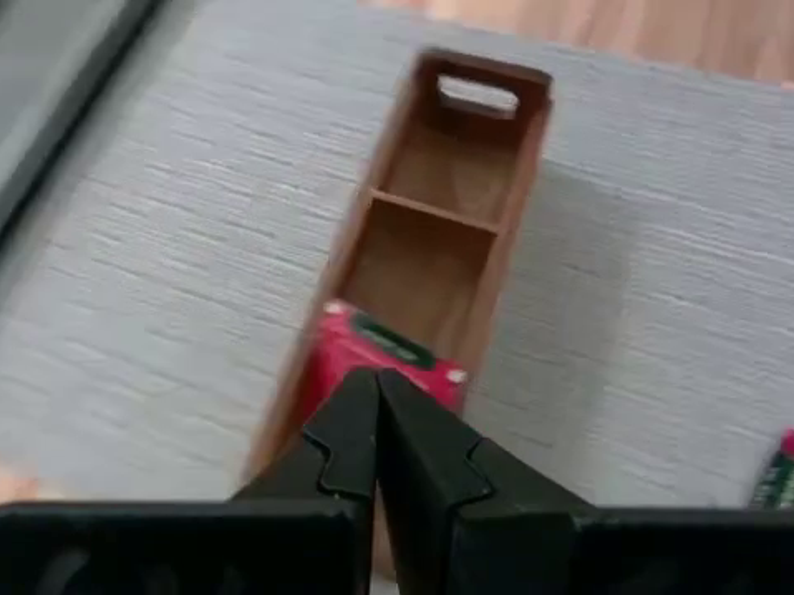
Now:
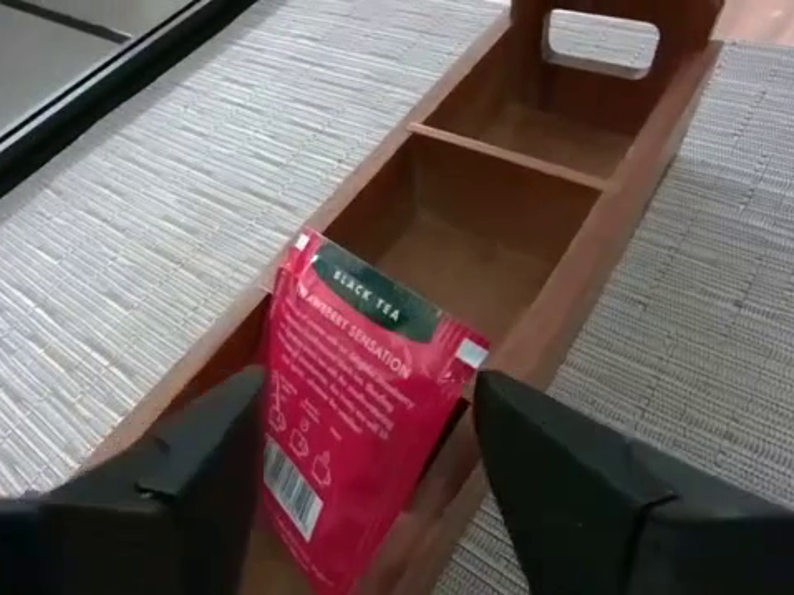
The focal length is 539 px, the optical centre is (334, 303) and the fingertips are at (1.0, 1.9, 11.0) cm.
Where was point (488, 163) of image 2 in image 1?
[425, 216]
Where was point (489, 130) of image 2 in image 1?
[407, 155]
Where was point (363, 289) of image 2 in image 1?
[386, 342]
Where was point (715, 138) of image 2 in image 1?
[556, 140]
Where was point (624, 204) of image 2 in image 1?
[509, 241]
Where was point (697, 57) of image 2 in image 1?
[541, 112]
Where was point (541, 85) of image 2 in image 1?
[440, 116]
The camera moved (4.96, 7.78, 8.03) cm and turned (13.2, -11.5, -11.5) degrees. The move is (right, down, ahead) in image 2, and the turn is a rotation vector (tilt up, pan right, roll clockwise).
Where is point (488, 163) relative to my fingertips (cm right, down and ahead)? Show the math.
In image 1: (425, 216)
Lens distortion: small
With the camera's turn undone = (425, 216) rotated by (-13.2, 11.5, 11.5) degrees = (544, 371)
Parallax in y = 371 - 163 = 208 px
Pixels from centre = 371 - 303 = 68 px
Depth = (focal length * move down - pixels from centre * move ahead) / parallax = (539 * 7.78 - 68 * 8.03) / 208 = (4193.42 - 546.04) / 208 = 3647.38 / 208 = 17.5 cm
Right of the camera = (x - centre x) * depth / focal length = (488 - 334) * 17.5 / 539 = 5.0 cm
Down from the camera = (y - centre y) * depth / focal length = (163 - 303) * 17.5 / 539 = -4.5 cm
Offset = (right, down, depth) - fingertips = (5.0, -4.5, 17.5) - (1.0, 1.9, 11.0) = (4.0, -6.4, 6.5) cm
Between the fingers? no
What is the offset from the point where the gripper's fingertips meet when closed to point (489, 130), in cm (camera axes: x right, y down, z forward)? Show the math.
In image 1: (407, 155)
Lens distortion: small
With the camera's turn undone = (407, 155) rotated by (-13.2, 11.5, 11.5) degrees = (534, 307)
Parallax in y = 307 - 130 = 177 px
Pixels from centre = 307 - 303 = 4 px
Depth = (focal length * move down - pixels from centre * move ahead) / parallax = (539 * 7.78 - 4 * 8.03) / 177 = (4193.42 - 32.12) / 177 = 4161.3 / 177 = 23.5 cm
Right of the camera = (x - centre x) * depth / focal length = (489 - 334) * 23.5 / 539 = 6.8 cm
Down from the camera = (y - centre y) * depth / focal length = (130 - 303) * 23.5 / 539 = -7.5 cm
Offset = (right, down, depth) - fingertips = (6.8, -7.5, 23.5) - (1.0, 1.9, 11.0) = (5.8, -9.4, 12.5) cm
Between the fingers? no
